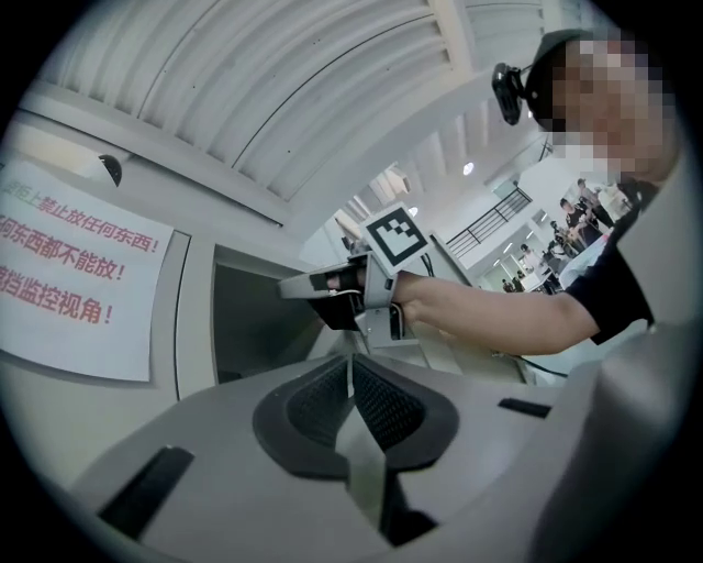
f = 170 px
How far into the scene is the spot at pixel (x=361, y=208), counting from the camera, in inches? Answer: 159.9 in
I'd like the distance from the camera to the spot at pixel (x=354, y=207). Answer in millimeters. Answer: 3890 mm
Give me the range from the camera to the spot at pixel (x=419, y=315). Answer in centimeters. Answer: 18.8 cm
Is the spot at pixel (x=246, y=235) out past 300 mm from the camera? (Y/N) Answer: Y
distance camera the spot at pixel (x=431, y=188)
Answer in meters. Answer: 4.533 m
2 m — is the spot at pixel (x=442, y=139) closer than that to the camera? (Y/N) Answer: N
